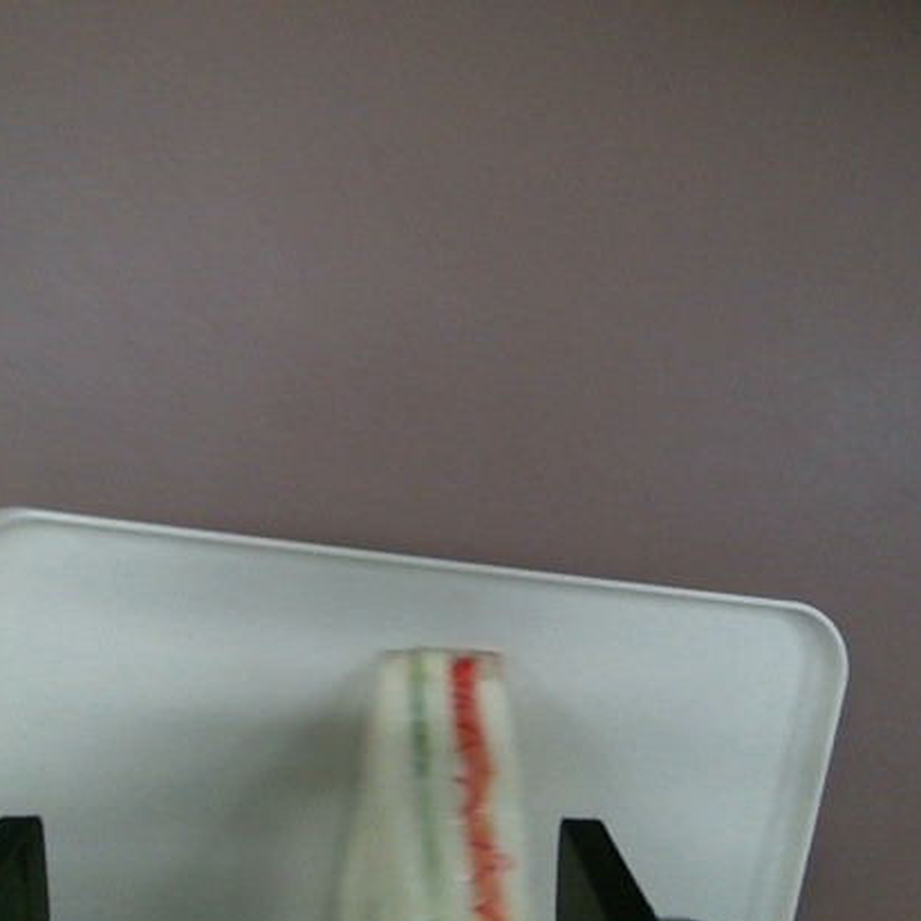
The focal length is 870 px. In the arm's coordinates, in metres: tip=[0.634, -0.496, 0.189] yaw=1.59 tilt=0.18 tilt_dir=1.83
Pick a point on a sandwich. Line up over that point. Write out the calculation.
Sandwich: pixel (440, 877)
Going straight down, the gripper lands at: (259, 630)
Error right in the picture ≈ 0.060 m
Error up in the picture ≈ -0.083 m
Picture right, in the arm's axes = (cos(yaw), sin(yaw)) = (cos(1.59), sin(1.59)) = (-0.019, 1.000)
Picture up, in the arm's axes = (-sin(yaw), cos(yaw)) = (-1.000, -0.019)
Move = error right × picture right + error up × picture up = 0.060 × (-0.019, 1.000) + (-0.083) × (-1.000, -0.019) = (0.082, 0.062) m
Goal = tip + move = (0.634, -0.496) + (0.082, 0.062) = (0.716, -0.434) m
Distance to move = √(0.082² + 0.062²) = 0.103 m
Lined up to begin with (within 0.02 m)? 0.103 ≥ 0.02, so no
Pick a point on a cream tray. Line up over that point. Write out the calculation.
Cream tray: pixel (97, 673)
Going straight down, the gripper lands at: (259, 630)
Error right in the picture ≈ -0.061 m
Error up in the picture ≈ -0.014 m
Picture right, in the arm's axes = (cos(yaw), sin(yaw)) = (cos(1.59), sin(1.59)) = (-0.019, 1.000)
Picture up, in the arm's axes = (-sin(yaw), cos(yaw)) = (-1.000, -0.019)
Move = error right × picture right + error up × picture up = -0.061 × (-0.019, 1.000) + (-0.014) × (-1.000, -0.019) = (0.015, -0.061) m
Goal = tip + move = (0.634, -0.496) + (0.015, -0.061) = (0.649, -0.557) m
Distance to move = √(0.015² + (-0.061)²) = 0.063 m
Lined up to begin with (within 0.02 m)? 0.063 ≥ 0.02, so no
